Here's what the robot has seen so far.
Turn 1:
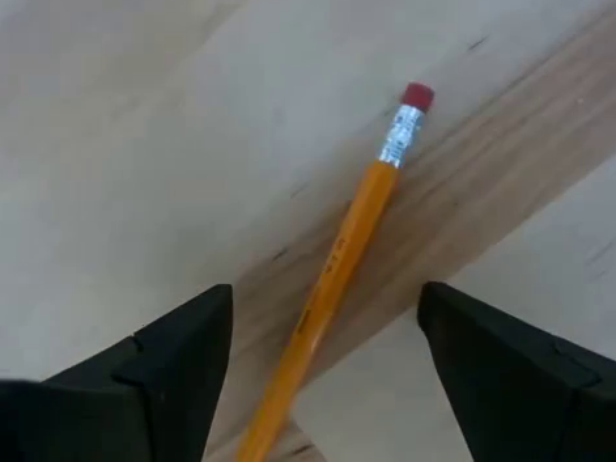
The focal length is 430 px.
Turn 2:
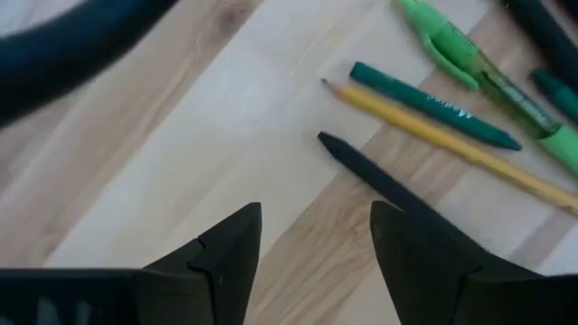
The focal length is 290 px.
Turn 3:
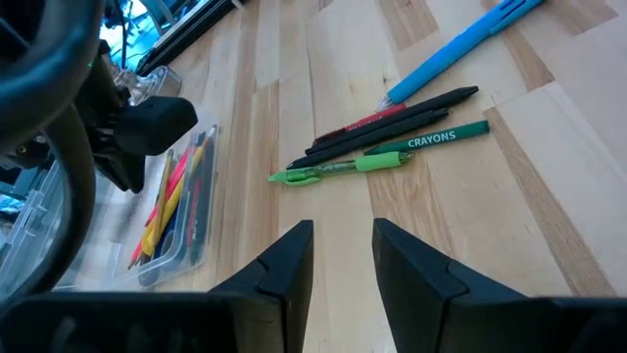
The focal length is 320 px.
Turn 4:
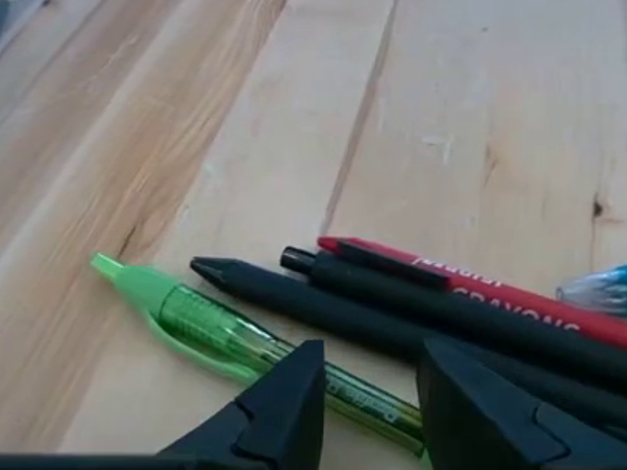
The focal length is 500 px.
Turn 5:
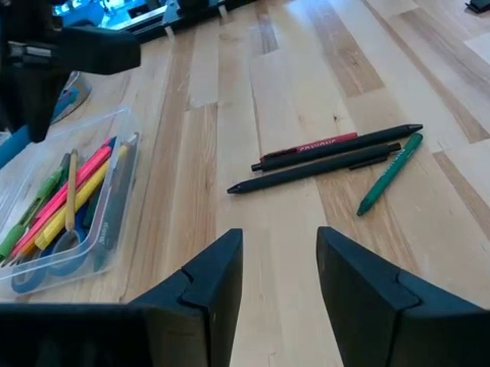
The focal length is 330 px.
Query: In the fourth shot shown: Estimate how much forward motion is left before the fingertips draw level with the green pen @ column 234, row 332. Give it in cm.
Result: 1 centimetre
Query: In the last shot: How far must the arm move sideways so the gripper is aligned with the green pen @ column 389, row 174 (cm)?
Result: 9 centimetres to the right
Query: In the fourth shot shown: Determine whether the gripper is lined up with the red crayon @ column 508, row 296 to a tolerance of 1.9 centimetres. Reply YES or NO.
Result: NO
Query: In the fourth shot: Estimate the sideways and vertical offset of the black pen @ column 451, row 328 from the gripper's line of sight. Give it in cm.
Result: 2 centimetres to the right; 0 centimetres up
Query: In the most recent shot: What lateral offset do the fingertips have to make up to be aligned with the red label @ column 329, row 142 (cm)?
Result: 6 centimetres to the right
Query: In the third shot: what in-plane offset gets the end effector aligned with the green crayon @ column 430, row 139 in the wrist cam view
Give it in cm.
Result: 7 centimetres to the right; 1 centimetre up
